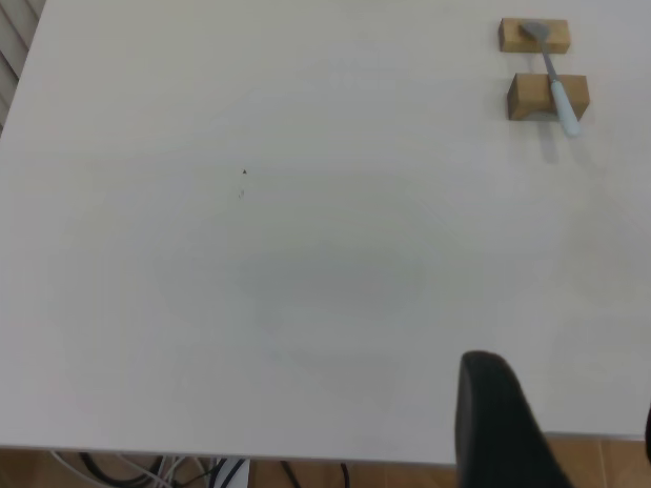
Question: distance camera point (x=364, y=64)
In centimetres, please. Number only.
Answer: 61.1

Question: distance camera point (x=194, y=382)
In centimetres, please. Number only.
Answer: 47.7

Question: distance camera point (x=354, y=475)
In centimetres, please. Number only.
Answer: 134.5

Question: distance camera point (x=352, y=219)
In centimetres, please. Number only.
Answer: 53.6

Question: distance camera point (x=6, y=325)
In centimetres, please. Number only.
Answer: 50.0

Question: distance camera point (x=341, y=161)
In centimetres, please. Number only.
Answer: 56.2

